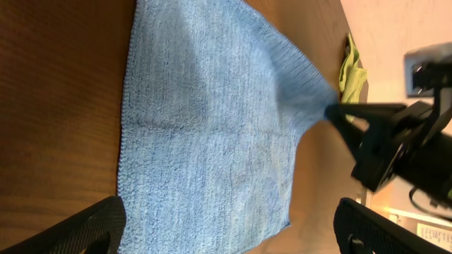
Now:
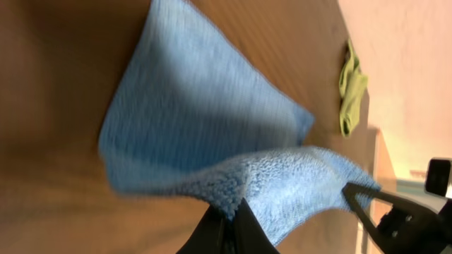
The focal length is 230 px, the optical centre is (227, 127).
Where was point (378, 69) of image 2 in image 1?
[378, 59]
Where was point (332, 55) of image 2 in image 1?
[333, 51]
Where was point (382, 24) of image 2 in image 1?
[382, 16]
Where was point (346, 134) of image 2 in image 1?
hidden
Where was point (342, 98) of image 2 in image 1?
[342, 92]
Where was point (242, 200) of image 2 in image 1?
on the gripper
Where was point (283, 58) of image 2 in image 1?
hidden
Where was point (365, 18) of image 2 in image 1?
[366, 11]
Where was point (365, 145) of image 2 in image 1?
hidden
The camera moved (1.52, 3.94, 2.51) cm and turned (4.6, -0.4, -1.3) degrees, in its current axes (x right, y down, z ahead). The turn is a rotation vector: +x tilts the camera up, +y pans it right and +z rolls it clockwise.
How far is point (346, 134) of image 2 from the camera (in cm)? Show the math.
Match in image 1: hidden, so can't triangulate
Depth: about 62.1 cm
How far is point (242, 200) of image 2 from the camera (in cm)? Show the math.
Match in image 1: it moves with the camera, so can't triangulate
Depth: about 8.9 cm
